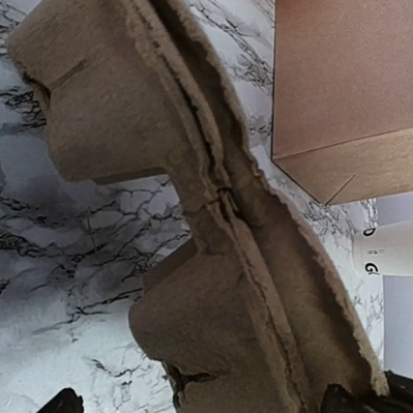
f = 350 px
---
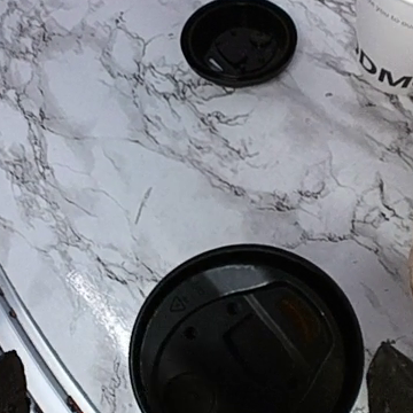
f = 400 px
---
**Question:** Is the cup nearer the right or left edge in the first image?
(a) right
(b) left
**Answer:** (a) right

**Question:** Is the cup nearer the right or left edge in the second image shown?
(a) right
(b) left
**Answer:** (a) right

